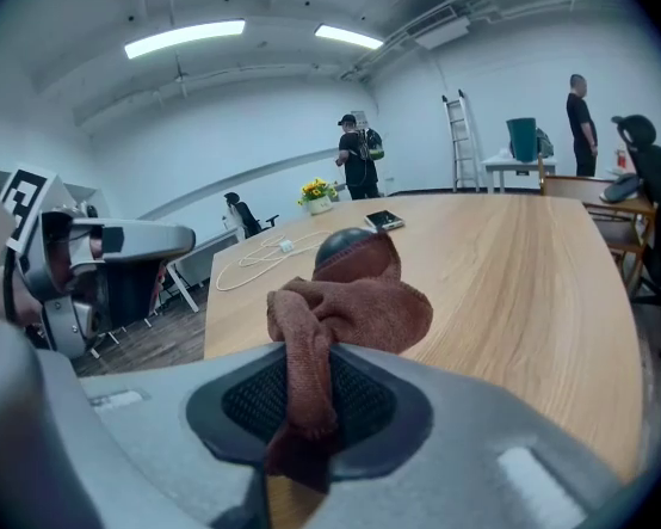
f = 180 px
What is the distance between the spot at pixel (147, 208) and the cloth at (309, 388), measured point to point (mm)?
The distance is about 3254 millimeters.

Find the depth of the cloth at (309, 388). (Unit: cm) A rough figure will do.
Depth: 8 centimeters.

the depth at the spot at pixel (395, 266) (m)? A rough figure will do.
Its depth is about 0.13 meters.

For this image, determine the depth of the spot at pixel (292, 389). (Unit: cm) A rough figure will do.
8 centimeters from the camera.

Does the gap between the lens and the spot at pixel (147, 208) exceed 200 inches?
no

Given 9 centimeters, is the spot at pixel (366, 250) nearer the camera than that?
no

